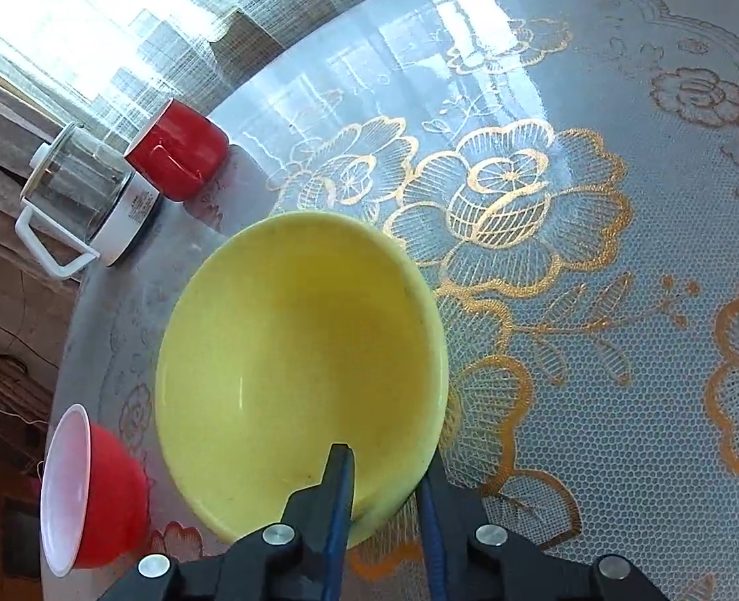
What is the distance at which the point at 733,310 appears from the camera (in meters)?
0.096

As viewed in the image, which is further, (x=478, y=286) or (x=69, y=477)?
(x=69, y=477)

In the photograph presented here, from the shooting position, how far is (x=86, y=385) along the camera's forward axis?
1.154 feet

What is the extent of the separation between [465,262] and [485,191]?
0.129 ft

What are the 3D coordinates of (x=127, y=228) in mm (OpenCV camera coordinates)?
(-280, -91, 412)

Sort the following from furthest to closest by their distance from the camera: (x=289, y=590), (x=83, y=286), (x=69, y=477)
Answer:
(x=83, y=286)
(x=69, y=477)
(x=289, y=590)

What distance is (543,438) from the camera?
11.5 cm

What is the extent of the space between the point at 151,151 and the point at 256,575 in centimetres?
38.3

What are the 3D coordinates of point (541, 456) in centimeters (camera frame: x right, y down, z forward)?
(5.4, 4.8, 11.3)

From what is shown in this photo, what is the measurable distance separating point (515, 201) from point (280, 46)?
2.557 feet

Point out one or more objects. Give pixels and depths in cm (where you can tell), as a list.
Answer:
- yellow bowl (293, 369): 15.5 cm
- table (725, 215)

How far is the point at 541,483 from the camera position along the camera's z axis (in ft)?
0.356

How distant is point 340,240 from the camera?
0.460 ft

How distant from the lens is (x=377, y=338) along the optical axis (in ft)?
0.457

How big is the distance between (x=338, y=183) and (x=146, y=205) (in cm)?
30.4

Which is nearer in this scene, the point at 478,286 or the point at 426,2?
the point at 478,286

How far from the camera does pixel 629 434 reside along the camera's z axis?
10.0cm

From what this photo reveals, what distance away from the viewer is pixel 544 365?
127 mm
